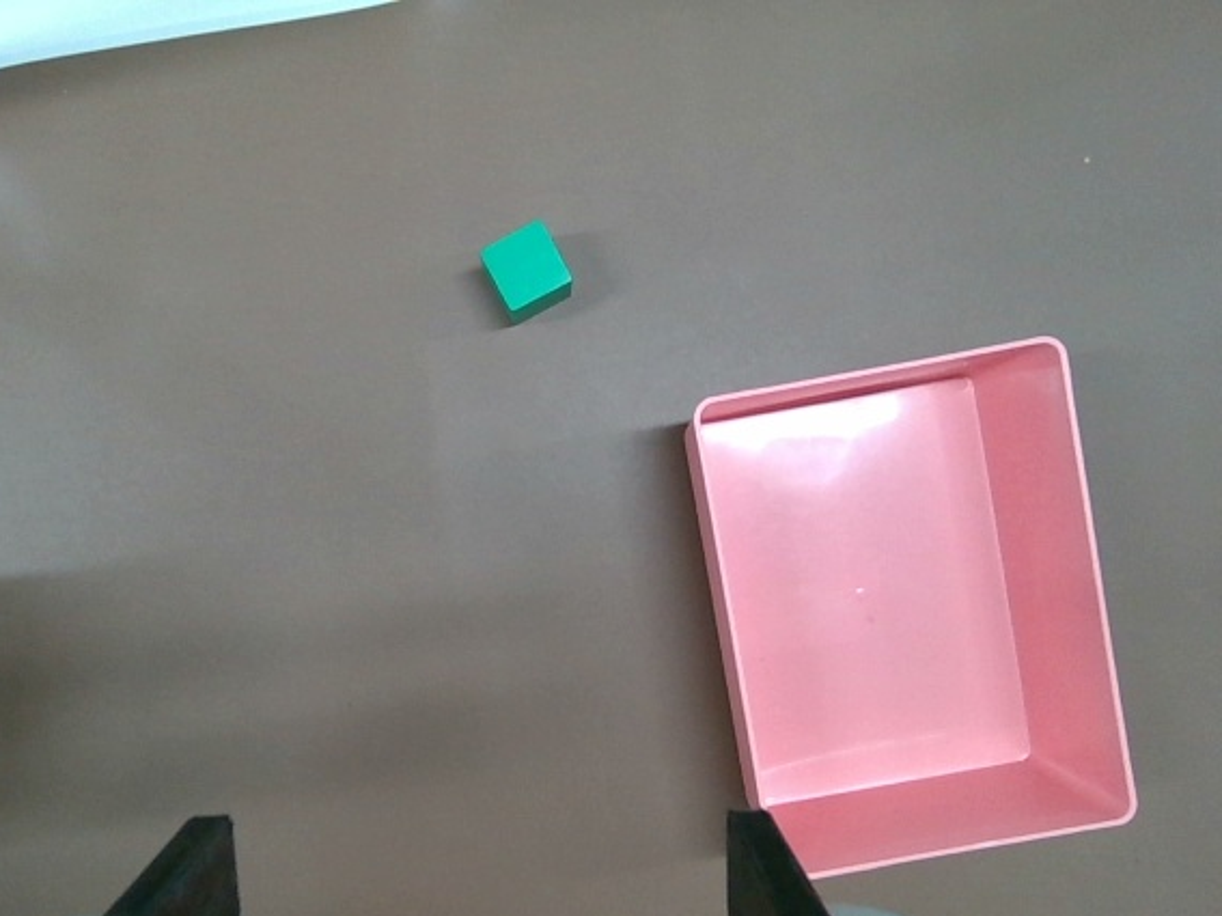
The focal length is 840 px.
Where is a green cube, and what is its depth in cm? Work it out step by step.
Location: (529, 274)
Edges: (508, 235), (546, 307)
Size in the image = √((546 − 508)² + (307 − 235)²) = 81 px
Actual size ≈ 5.6 cm
Depth = focal length × actual size ÷ size in the image = 840 × 5.6 ÷ 81 = 58.1 cm
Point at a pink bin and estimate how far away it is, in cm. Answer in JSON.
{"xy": [899, 518], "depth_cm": 62.4}
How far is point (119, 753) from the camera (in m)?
0.649
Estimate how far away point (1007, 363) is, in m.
0.573
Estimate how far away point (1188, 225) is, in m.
0.610
